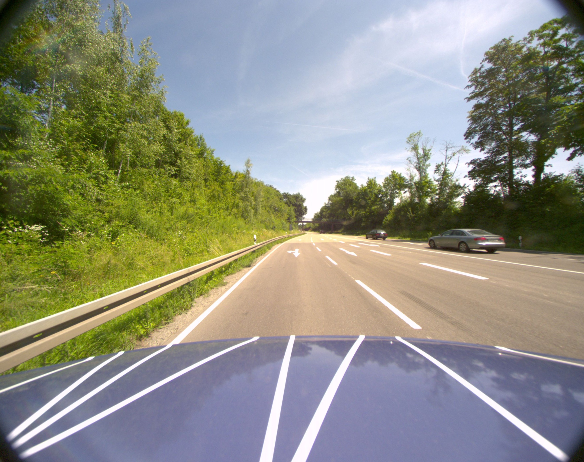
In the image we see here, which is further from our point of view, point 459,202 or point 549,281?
point 459,202

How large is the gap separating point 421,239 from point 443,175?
9.56 metres

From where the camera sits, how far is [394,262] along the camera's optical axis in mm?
10271

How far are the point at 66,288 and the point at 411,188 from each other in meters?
44.2

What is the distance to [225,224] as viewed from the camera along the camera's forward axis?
69.5 feet

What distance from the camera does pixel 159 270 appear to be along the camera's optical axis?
24.2ft

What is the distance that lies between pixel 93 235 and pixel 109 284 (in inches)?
147

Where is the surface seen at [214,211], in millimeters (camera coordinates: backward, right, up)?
(-21112, -8068, 2204)

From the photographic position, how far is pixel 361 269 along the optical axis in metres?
8.59

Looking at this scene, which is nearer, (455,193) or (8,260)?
(8,260)

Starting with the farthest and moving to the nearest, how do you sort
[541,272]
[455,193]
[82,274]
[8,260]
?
[455,193], [541,272], [82,274], [8,260]

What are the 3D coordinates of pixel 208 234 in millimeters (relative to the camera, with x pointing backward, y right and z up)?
(-14628, -6062, -86)

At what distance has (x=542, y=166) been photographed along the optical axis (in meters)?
18.1

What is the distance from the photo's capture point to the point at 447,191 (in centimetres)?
2642

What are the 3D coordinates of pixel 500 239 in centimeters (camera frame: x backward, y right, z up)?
(-1029, 1043, -33)

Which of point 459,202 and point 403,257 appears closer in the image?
point 403,257

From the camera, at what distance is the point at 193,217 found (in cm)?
1534

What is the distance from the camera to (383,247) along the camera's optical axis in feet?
59.7

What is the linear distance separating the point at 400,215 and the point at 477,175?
19.4 metres

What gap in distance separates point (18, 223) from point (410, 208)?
41300 millimetres

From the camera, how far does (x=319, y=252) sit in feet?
48.9

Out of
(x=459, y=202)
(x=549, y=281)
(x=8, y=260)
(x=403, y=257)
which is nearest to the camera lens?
(x=8, y=260)

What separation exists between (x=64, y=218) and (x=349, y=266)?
10.8 meters
